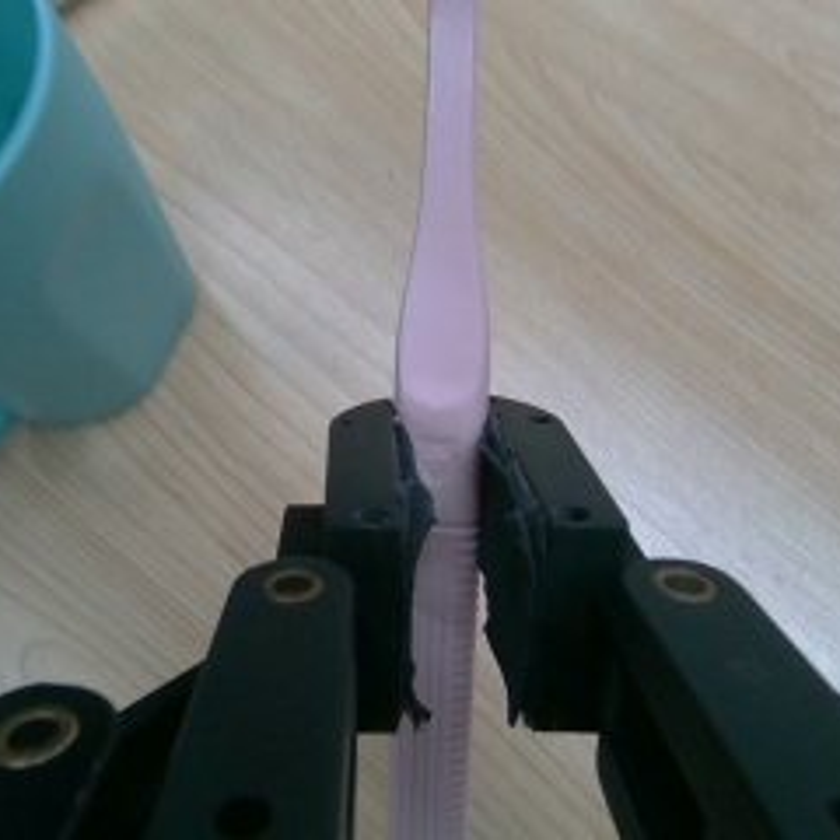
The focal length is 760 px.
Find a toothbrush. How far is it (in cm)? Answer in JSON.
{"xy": [442, 313], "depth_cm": 9.8}
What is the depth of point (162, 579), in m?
0.21
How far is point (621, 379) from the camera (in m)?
0.21
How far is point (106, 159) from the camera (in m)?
0.16
